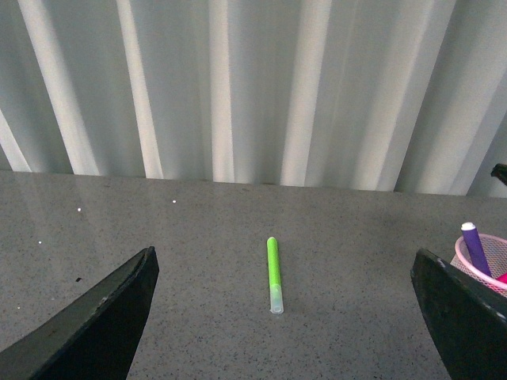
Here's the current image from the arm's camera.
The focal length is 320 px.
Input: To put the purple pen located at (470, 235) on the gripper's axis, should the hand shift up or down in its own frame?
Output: down
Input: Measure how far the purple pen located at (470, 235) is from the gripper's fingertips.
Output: 0.377 m
